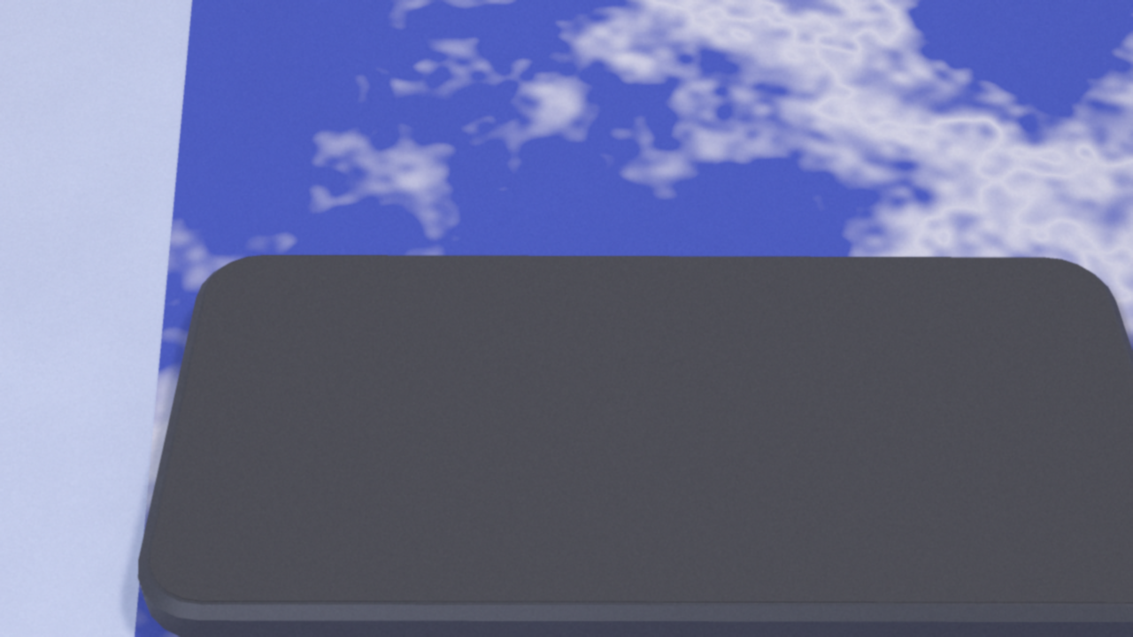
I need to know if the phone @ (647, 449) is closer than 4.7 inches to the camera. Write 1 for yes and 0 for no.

0

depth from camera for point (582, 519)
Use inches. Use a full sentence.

The camera depth at point (582, 519) is 9.1 inches.

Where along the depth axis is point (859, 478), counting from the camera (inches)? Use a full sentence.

Relative to the camera, point (859, 478) sits at a depth of 9.3 inches.

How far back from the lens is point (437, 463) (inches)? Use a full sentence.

Point (437, 463) has a depth from the camera of 9.3 inches.

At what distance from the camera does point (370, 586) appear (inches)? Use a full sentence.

The distance from the camera to point (370, 586) is 8.8 inches.

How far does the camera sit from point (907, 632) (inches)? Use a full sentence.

In this image, the depth of point (907, 632) is roughly 8.8 inches.

